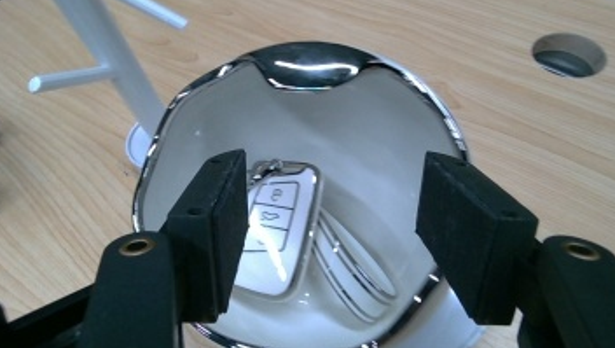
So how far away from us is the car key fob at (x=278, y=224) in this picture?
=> Approximately 17.8 centimetres.
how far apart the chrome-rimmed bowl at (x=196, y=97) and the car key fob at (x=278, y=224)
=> It's about 6.8 centimetres.
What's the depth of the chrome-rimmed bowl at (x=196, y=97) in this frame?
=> Maybe 15.9 centimetres.
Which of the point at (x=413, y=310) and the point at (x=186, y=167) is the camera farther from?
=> Probably the point at (x=186, y=167).
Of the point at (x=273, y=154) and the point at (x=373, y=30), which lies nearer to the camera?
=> The point at (x=273, y=154), by the look of it.
